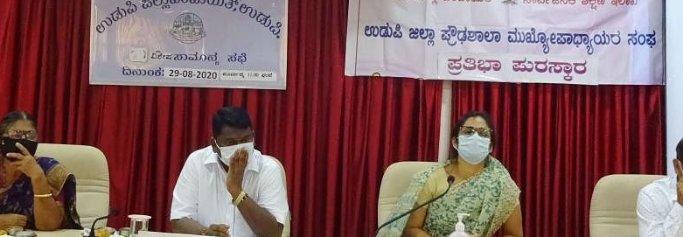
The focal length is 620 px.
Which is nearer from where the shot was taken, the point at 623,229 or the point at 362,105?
the point at 623,229

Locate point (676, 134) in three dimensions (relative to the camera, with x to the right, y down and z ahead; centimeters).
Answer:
(163, 8, 306)

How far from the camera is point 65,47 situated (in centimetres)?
341

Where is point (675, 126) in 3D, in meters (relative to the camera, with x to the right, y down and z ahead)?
(1.63, 0.04, 3.06)

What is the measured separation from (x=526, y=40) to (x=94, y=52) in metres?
2.32

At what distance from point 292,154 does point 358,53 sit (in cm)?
64

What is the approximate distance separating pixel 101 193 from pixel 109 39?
101cm

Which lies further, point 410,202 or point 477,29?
point 477,29

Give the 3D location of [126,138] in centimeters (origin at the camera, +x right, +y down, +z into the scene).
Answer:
(-119, 11, 338)

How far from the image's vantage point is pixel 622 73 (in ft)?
10.6

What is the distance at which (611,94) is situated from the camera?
3273 millimetres

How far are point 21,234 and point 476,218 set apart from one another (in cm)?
162

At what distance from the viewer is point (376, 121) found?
3.29 meters

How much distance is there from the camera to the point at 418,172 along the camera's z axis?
2.61 m

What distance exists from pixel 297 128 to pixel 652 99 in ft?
6.05

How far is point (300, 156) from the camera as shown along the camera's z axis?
3.31 meters

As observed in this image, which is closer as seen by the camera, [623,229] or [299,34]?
[623,229]

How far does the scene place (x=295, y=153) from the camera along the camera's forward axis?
3321 mm

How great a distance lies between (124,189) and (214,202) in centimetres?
119

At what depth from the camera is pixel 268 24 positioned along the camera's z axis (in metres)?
3.33

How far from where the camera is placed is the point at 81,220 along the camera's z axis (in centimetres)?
267
